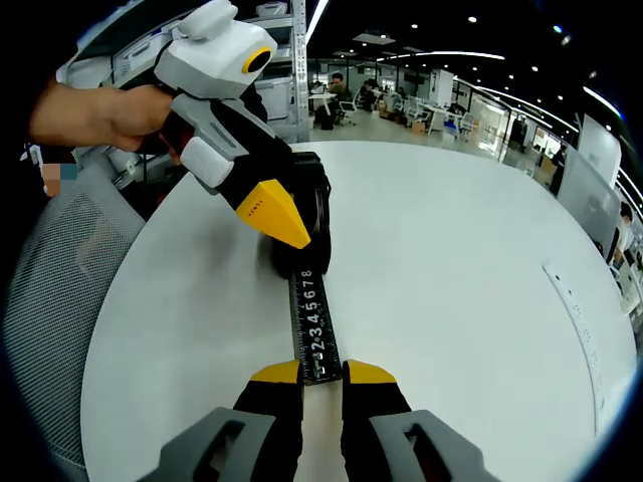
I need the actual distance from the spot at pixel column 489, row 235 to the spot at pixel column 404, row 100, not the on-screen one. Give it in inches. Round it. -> approximately 202 in
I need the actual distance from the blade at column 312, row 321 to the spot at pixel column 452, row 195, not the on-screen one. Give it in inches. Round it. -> approximately 12 in
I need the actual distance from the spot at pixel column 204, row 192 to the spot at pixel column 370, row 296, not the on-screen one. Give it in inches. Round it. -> approximately 13 in
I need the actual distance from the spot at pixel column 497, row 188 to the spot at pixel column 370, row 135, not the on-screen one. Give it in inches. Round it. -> approximately 137 in
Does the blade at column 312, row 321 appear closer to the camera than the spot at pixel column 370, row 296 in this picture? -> yes
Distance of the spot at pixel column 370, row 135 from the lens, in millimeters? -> approximately 3203 mm
